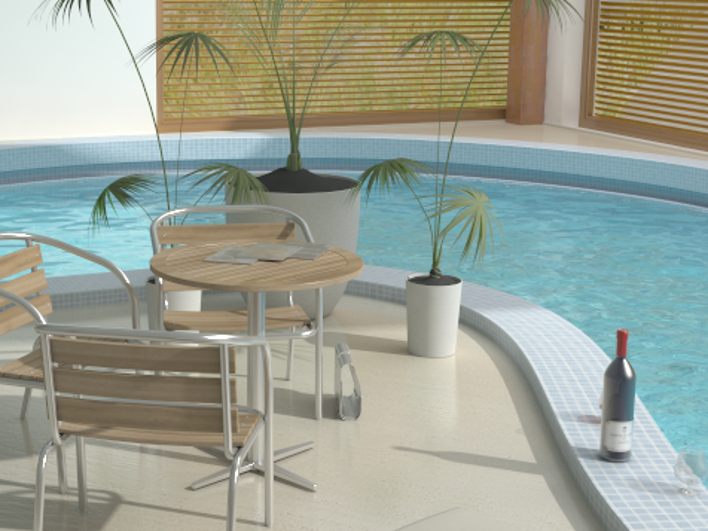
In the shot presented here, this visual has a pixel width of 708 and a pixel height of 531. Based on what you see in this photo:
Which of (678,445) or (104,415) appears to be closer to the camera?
(104,415)

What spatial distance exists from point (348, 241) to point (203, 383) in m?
2.80

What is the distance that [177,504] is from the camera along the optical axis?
4150 mm

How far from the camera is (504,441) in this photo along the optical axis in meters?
4.81

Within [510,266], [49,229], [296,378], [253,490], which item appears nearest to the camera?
[253,490]

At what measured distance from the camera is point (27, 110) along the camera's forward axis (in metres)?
12.4

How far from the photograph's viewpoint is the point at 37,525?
11.8ft

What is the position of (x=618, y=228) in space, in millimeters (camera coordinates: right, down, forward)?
(1989, -285, 10131)

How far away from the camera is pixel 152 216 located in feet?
33.5

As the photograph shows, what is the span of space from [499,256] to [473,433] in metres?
4.27

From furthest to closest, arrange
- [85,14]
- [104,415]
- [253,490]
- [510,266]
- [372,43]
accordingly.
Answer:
[372,43] → [85,14] → [510,266] → [253,490] → [104,415]

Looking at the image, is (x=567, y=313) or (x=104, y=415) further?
(x=567, y=313)

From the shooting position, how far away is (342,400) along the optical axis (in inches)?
203

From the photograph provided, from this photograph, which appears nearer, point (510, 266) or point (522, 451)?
point (522, 451)

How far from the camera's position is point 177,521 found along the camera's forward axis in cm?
403

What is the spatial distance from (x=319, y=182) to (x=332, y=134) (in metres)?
6.56

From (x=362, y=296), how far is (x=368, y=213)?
3.75 metres

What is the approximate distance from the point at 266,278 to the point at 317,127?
9.93m

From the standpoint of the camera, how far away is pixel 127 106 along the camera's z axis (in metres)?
12.8

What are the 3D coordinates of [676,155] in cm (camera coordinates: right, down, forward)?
(293, -101, 1225)

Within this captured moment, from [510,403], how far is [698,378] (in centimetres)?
163

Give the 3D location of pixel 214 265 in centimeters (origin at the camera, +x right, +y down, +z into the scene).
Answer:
(-45, 0, 423)

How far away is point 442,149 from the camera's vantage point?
12425 millimetres
